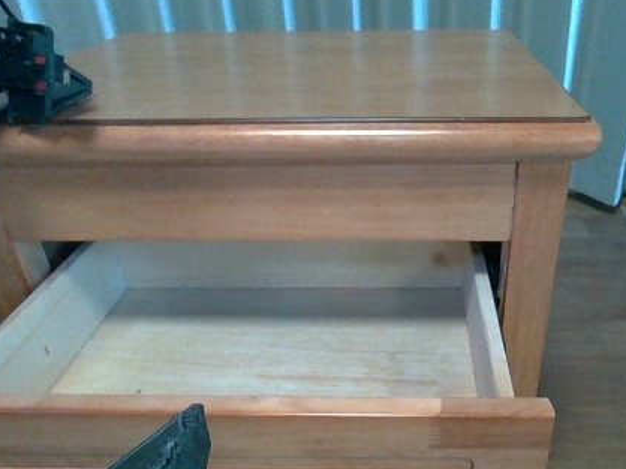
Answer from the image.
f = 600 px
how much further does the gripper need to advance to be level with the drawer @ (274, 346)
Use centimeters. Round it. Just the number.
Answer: 34
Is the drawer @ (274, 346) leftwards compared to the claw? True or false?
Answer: True
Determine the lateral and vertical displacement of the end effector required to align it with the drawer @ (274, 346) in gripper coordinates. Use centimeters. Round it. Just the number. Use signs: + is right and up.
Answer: -11, -23
